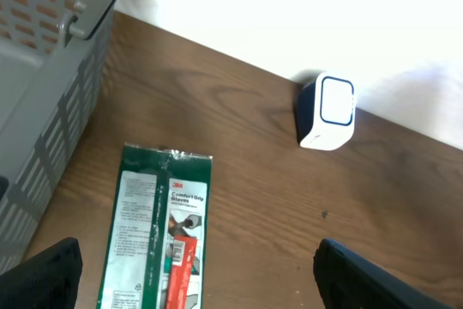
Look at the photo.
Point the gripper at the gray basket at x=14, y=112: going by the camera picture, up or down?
Up.
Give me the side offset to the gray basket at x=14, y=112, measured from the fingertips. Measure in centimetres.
Left: 13.4 centimeters.
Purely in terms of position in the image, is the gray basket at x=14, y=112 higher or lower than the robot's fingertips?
Higher.
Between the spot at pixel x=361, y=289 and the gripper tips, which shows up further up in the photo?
The gripper tips.
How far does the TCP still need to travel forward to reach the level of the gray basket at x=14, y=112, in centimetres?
12.6 centimeters.
